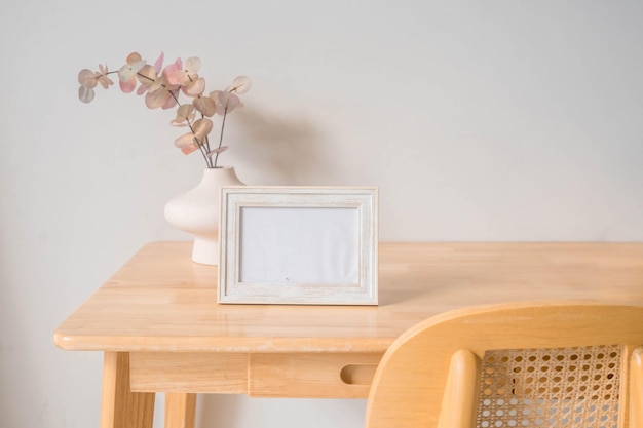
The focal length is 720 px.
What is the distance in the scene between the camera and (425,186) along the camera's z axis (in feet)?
5.09

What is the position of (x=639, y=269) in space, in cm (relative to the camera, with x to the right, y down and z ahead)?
(58, 10, 132)

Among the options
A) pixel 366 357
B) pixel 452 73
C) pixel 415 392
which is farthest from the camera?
pixel 452 73

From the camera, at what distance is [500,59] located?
1510mm

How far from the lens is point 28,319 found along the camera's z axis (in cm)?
161

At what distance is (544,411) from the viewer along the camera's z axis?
77 cm

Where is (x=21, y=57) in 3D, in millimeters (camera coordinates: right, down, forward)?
(-633, -329, 1516)

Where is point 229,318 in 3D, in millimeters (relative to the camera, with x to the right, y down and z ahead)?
(-131, 150, 1027)

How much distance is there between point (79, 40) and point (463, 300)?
3.17 feet

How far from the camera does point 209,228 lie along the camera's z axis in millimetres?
1307

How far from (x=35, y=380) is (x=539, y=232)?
46.4 inches

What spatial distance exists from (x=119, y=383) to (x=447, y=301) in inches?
19.6

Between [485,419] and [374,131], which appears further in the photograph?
[374,131]

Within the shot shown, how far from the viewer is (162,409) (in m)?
1.65

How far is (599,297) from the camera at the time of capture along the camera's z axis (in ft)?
3.70

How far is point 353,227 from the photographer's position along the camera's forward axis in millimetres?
1111

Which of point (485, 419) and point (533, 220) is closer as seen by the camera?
point (485, 419)

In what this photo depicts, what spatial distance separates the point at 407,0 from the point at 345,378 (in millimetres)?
846

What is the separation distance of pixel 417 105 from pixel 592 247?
47 centimetres

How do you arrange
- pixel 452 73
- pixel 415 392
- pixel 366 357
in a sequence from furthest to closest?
1. pixel 452 73
2. pixel 366 357
3. pixel 415 392

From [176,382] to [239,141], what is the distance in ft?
2.19

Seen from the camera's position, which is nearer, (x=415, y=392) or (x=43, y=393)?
(x=415, y=392)

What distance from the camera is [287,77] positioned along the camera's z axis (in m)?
1.52
